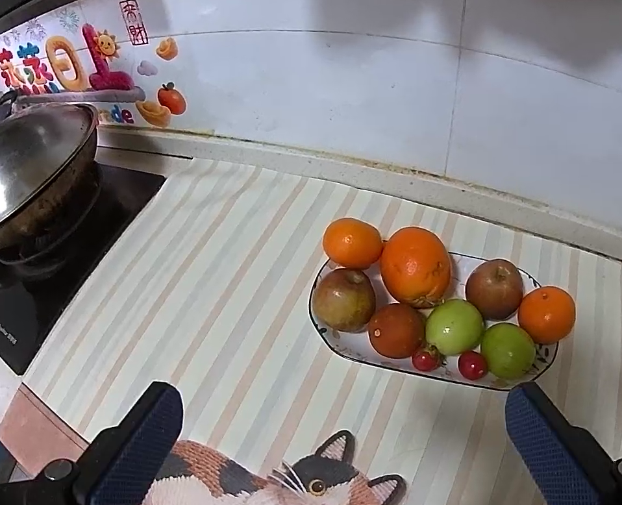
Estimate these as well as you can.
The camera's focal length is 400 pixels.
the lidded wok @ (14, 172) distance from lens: 44.0 cm
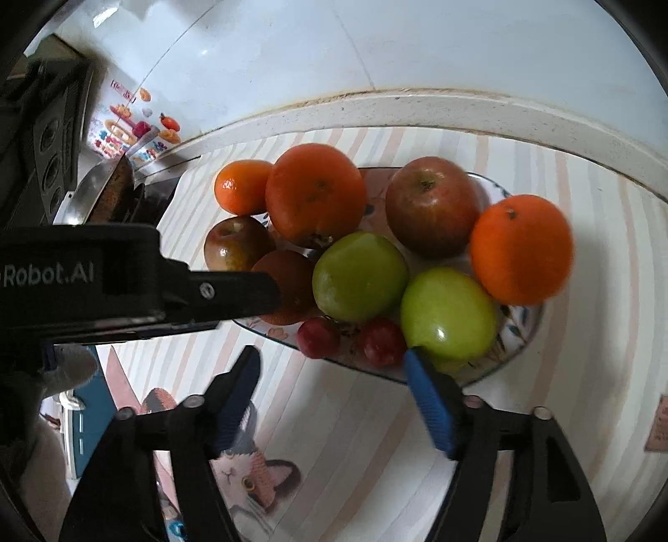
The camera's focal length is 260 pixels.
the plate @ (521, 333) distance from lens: 11.8 cm
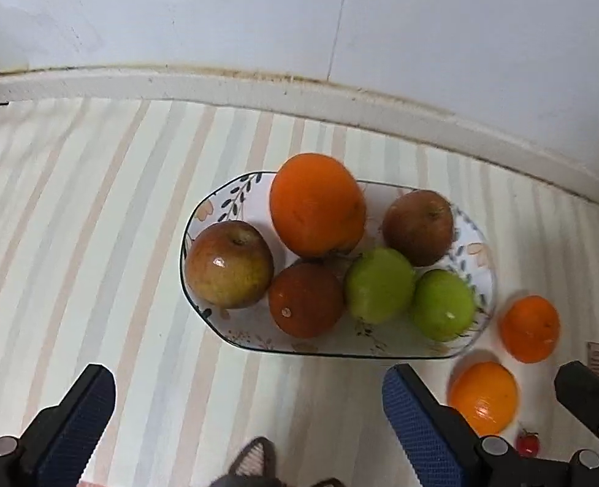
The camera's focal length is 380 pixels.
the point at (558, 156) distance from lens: 39.3 cm
